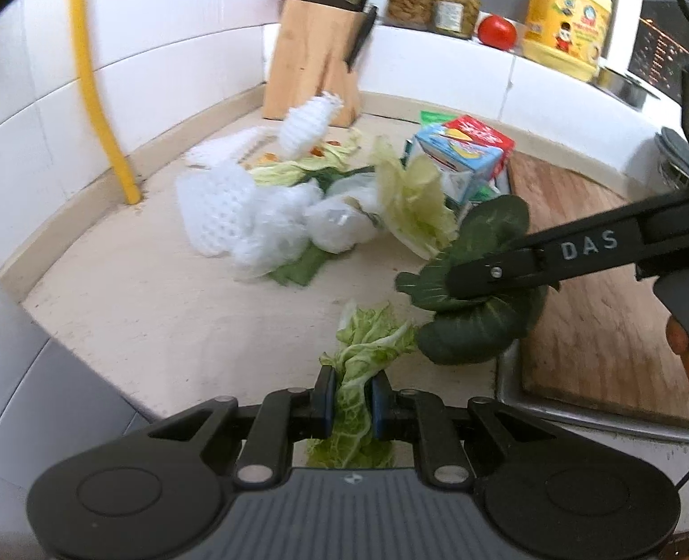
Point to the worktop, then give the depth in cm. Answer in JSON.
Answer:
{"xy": [171, 309], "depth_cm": 22.9}

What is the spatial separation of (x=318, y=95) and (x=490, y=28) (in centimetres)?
30.7

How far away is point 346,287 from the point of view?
0.251m

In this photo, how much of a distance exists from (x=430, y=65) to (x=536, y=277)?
49.7 centimetres

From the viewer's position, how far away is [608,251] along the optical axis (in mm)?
84

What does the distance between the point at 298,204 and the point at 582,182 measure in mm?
421

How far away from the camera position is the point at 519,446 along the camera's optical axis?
6.2 cm

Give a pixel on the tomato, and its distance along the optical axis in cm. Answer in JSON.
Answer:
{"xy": [497, 32], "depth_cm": 38.4}

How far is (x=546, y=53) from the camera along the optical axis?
1.176 feet

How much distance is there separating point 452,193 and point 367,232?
0.289 feet

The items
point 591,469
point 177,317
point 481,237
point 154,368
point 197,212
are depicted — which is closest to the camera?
point 591,469

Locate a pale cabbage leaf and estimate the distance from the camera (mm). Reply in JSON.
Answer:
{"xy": [368, 340], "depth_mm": 156}

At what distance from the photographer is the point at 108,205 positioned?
31.7cm

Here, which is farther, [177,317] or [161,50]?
[161,50]

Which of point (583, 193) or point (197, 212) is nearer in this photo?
point (197, 212)

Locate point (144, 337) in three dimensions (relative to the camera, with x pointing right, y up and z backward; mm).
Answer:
(-146, -40, -210)

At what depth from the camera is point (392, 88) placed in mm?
505

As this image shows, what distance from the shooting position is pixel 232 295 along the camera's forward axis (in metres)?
0.242

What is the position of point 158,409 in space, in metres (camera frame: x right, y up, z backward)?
(-0.117, -0.079, -0.174)

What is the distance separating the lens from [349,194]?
224mm
